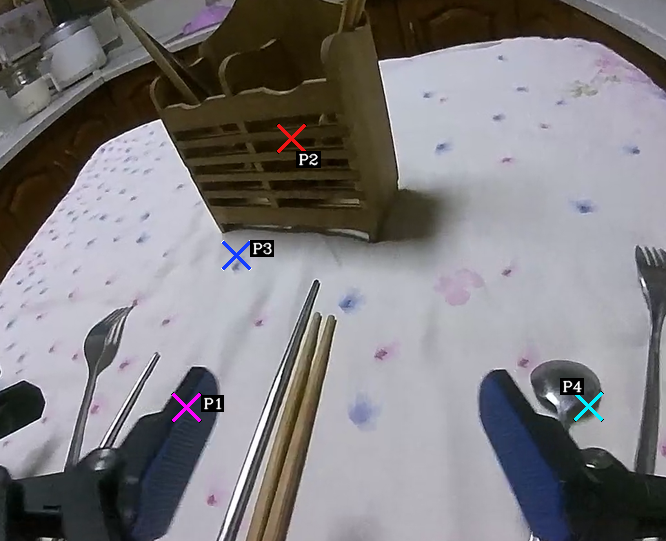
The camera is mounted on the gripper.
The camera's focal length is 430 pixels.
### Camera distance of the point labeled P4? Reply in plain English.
The depth is 161 mm.

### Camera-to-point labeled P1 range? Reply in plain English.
Somewhere near 92 mm.

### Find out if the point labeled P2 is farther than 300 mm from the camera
No

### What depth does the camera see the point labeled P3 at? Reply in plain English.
That's 312 mm.

